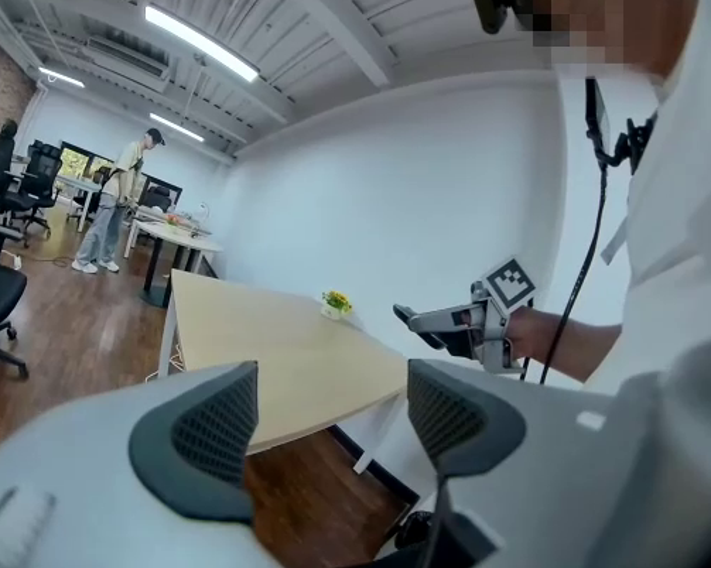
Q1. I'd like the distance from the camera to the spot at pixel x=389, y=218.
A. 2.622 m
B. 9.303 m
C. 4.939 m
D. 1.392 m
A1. D

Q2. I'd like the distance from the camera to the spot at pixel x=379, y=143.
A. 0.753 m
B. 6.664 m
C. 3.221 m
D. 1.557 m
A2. D

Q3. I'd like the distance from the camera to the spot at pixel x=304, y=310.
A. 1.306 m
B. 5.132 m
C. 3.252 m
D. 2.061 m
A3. A

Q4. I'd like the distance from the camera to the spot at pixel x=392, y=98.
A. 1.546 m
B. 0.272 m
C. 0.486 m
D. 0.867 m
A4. A

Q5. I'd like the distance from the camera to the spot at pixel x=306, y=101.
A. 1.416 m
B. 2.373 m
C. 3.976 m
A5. B

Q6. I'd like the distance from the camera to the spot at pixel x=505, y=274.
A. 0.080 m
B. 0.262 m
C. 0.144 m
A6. B

